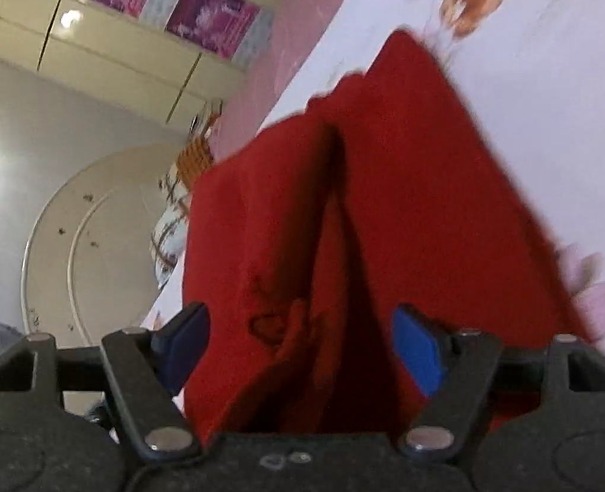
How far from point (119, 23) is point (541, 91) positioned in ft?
8.961

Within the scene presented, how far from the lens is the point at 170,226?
1.659 metres

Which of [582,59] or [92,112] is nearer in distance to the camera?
[582,59]

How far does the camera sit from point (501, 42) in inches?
8.04

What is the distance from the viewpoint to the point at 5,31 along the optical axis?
2125mm

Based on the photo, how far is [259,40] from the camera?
2493 millimetres

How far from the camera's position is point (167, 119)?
9.125 feet

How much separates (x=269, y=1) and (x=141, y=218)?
146.1cm

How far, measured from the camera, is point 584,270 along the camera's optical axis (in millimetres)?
138

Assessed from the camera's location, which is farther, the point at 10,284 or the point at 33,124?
the point at 33,124

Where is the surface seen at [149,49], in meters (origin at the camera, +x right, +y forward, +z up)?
(-0.949, 2.424, 1.196)

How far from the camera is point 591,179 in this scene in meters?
0.144

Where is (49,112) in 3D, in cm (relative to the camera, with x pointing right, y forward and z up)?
(-152.2, 225.4, 77.5)

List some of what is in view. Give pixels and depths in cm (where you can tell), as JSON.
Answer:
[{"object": "round headboard", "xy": [88, 221], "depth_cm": 189.3}, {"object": "red garment", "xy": [403, 173]}]

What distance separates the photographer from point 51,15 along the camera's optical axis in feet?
6.999

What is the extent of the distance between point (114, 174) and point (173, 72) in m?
0.825

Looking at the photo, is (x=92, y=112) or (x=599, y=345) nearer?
(x=599, y=345)

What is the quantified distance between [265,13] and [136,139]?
110.5 centimetres
